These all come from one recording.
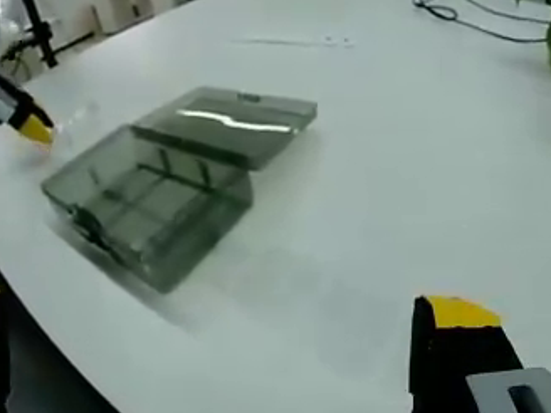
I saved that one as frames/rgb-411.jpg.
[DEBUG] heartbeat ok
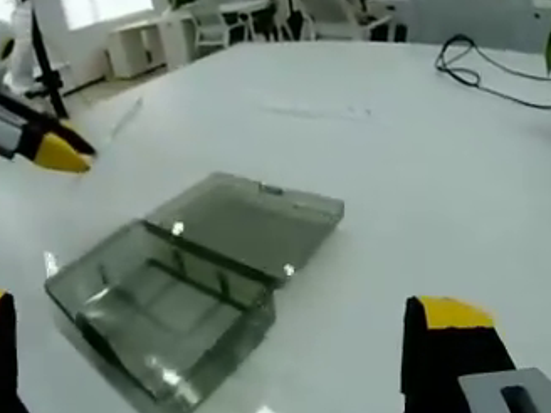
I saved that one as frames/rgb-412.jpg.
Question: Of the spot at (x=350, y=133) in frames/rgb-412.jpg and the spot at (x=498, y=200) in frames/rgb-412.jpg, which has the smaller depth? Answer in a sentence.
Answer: Checking the spot at (x=350, y=133) in frames/rgb-412.jpg against the spot at (x=498, y=200) in frames/rgb-412.jpg, the one with less depth is the spot at (x=498, y=200) in frames/rgb-412.jpg.

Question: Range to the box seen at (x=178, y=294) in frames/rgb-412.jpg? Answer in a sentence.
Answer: From where the picture was taken, the box seen at (x=178, y=294) in frames/rgb-412.jpg is about 304 millimeters away.

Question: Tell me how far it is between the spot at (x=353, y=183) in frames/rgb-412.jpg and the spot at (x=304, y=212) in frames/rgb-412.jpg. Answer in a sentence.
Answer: Going straight from the spot at (x=353, y=183) in frames/rgb-412.jpg to the spot at (x=304, y=212) in frames/rgb-412.jpg covers 101 millimeters.

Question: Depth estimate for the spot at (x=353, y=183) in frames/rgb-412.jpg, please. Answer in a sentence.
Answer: The depth of the spot at (x=353, y=183) in frames/rgb-412.jpg is 416 millimeters.

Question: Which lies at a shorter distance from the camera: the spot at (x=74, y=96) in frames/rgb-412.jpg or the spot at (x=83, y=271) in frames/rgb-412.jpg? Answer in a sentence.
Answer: Comparing the spot at (x=74, y=96) in frames/rgb-412.jpg with the spot at (x=83, y=271) in frames/rgb-412.jpg, the nearer to the camera is the spot at (x=83, y=271) in frames/rgb-412.jpg.

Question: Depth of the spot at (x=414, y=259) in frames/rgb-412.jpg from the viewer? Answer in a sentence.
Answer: Relative to the camera, the spot at (x=414, y=259) in frames/rgb-412.jpg sits at a depth of 305 millimeters.

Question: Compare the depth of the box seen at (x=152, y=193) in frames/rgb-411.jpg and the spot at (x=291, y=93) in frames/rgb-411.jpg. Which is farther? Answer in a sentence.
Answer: Comparing the box seen at (x=152, y=193) in frames/rgb-411.jpg with the spot at (x=291, y=93) in frames/rgb-411.jpg, the object at greater depth is the spot at (x=291, y=93) in frames/rgb-411.jpg.

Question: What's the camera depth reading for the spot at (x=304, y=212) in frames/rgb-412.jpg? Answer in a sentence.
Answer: By my estimate, the spot at (x=304, y=212) in frames/rgb-412.jpg is 345 millimeters from the camera.

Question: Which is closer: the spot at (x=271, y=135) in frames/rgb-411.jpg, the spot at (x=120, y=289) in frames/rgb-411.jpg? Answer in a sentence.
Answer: Checking the spot at (x=271, y=135) in frames/rgb-411.jpg against the spot at (x=120, y=289) in frames/rgb-411.jpg, the one with less depth is the spot at (x=120, y=289) in frames/rgb-411.jpg.

